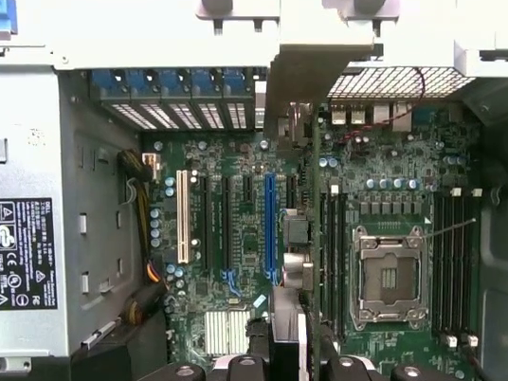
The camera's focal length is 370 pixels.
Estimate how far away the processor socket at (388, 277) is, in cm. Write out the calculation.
True size ≈ 8.3 cm
Opposite edges: (388, 236), (388, 321)
Size in the image = 321 - 236 = 85 px
Depth = focal length × true size / size in the image = 370 × 8.3 / 85 = 36.1 cm
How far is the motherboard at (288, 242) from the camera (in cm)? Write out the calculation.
True size ≈ 31.6 cm
Opposite edges: (151, 242), (478, 242)
Size in the image = 478 - 151 = 327 px
Depth = focal length × true size / size in the image = 370 × 31.6 / 327 = 35.8 cm
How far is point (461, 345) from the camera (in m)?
0.353
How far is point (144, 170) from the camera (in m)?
0.292
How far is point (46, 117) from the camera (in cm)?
20.8
